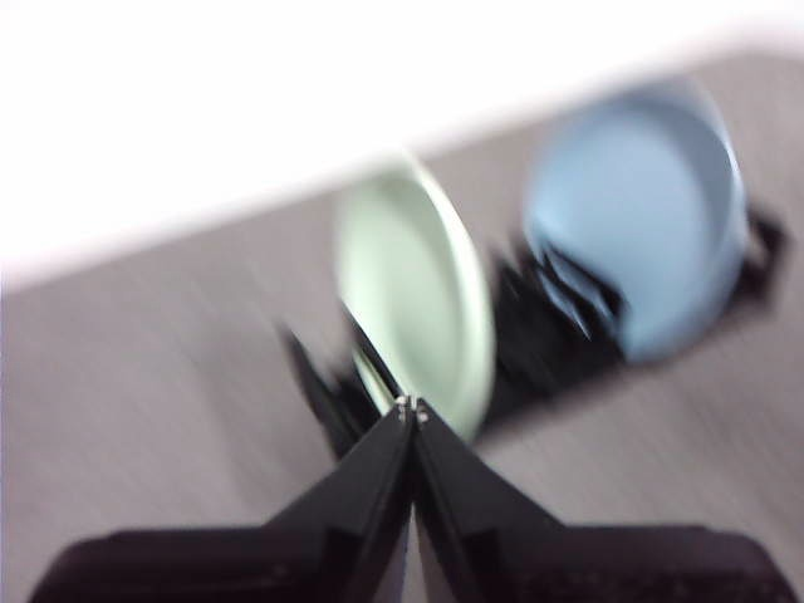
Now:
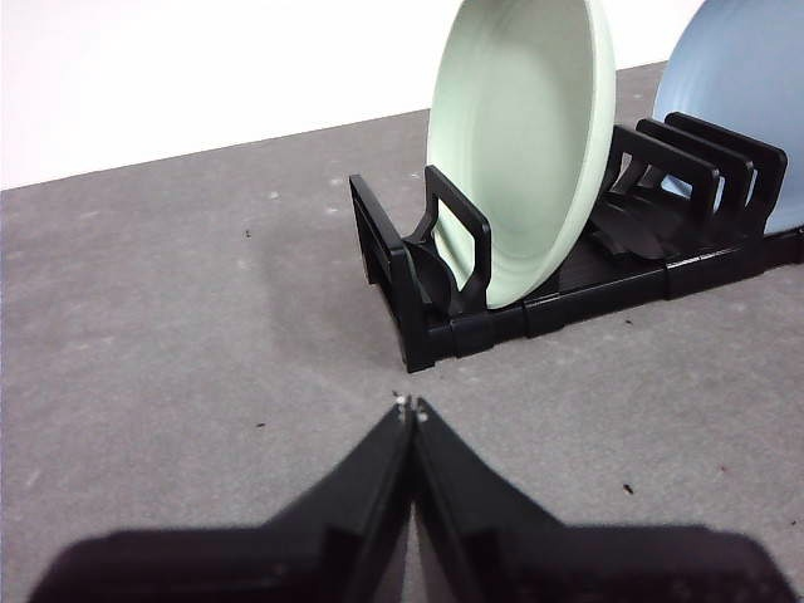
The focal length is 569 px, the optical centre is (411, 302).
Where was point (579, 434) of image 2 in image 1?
hidden
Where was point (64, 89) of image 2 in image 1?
out of view
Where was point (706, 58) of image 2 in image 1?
[564, 182]
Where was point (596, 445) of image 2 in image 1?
hidden
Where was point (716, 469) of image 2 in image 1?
hidden
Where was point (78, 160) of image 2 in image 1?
out of view
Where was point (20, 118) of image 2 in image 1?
out of view
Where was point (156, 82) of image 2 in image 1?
[65, 180]
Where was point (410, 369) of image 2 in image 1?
hidden
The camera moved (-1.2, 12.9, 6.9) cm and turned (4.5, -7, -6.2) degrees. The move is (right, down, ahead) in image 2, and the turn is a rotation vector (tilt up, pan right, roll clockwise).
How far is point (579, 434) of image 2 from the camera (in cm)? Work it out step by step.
In image 1: hidden, so can't triangulate
Estimated depth ≈ 27.6 cm
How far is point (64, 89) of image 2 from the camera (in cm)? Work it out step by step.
In image 1: out of view, so can't triangulate
Estimated depth ≈ 65.1 cm
